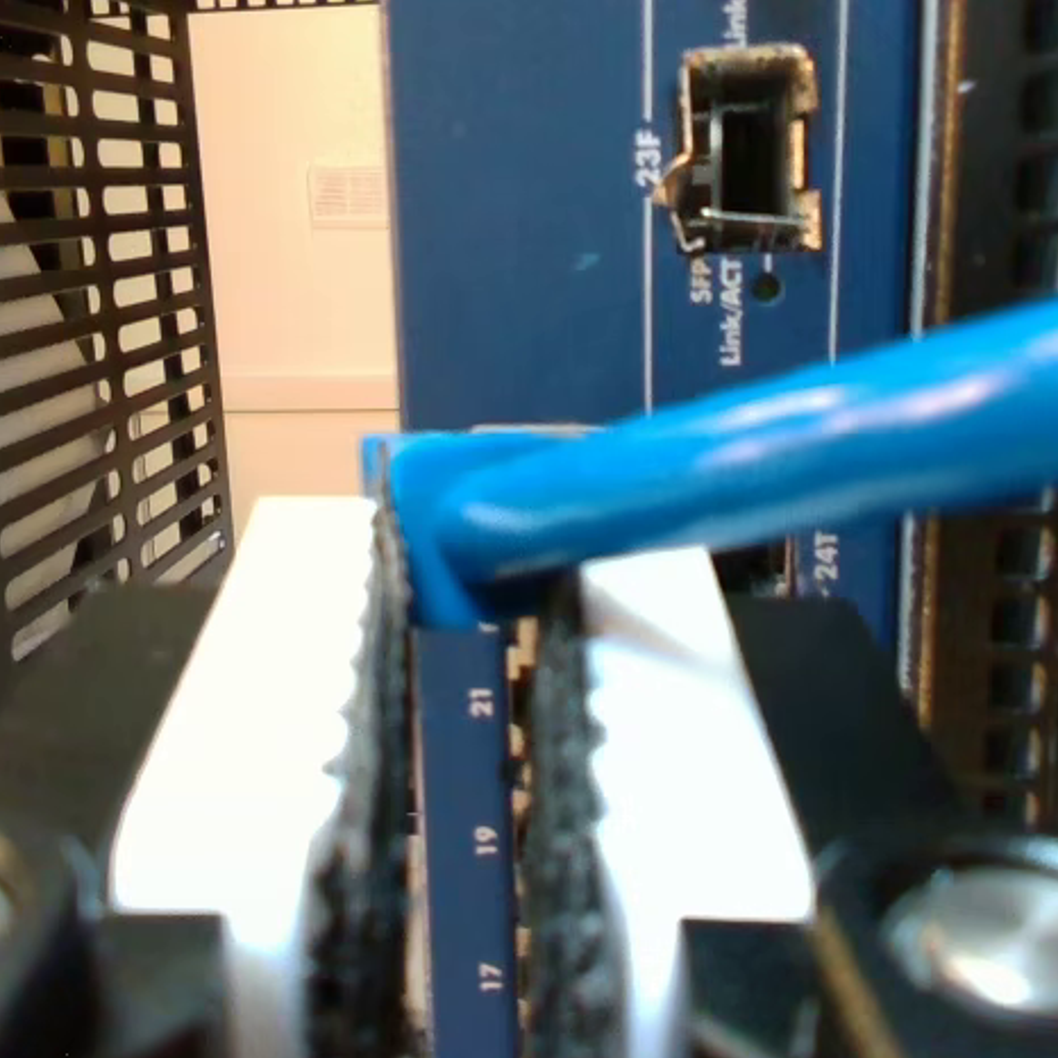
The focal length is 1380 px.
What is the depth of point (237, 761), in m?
0.077
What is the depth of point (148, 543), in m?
0.479
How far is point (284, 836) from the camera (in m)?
0.071
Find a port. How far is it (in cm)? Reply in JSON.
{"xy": [734, 191], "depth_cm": 12.2}
